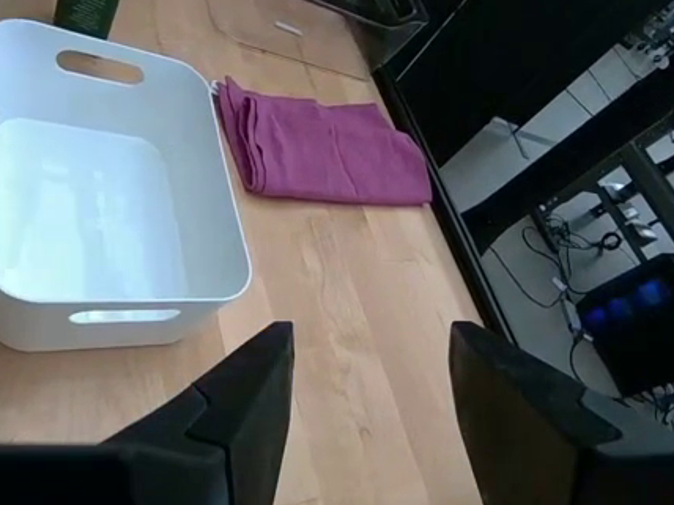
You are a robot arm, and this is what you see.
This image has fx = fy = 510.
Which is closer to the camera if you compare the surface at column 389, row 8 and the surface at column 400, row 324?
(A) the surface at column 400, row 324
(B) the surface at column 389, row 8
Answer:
(A) the surface at column 400, row 324
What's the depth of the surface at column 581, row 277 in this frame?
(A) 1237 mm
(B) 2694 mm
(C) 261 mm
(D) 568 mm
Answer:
(B) 2694 mm
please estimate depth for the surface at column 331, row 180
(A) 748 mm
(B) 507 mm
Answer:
(B) 507 mm
